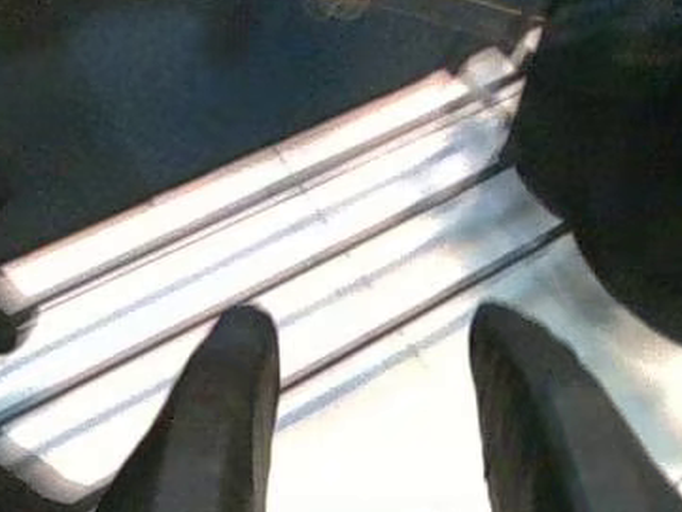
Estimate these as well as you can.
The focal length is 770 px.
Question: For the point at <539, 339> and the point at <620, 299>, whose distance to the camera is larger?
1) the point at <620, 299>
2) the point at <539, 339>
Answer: 1

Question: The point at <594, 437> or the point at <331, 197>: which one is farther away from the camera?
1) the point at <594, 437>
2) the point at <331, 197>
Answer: 2

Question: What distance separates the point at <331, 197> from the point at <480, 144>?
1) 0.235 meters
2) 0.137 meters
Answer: 1

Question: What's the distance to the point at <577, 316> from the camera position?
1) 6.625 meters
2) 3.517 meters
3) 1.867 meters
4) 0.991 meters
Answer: 4

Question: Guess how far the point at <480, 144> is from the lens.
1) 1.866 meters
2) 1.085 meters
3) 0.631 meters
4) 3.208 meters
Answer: 2

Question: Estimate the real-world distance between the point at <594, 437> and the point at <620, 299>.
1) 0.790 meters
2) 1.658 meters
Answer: 1

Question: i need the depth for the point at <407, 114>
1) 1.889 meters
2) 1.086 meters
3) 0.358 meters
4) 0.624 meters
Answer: 2

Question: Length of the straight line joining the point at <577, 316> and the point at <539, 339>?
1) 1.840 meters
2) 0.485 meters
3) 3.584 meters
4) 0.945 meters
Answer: 4

